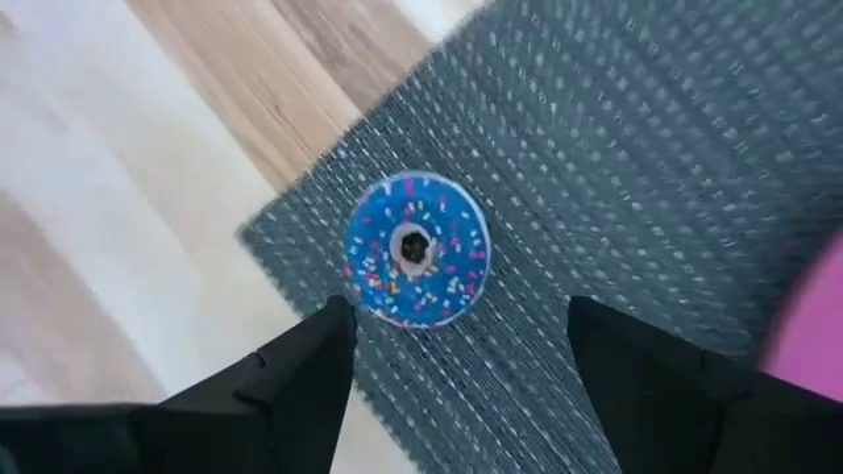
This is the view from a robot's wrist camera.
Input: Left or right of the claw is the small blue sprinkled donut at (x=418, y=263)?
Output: Left.
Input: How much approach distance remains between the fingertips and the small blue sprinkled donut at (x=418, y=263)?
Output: About 1.2 inches.
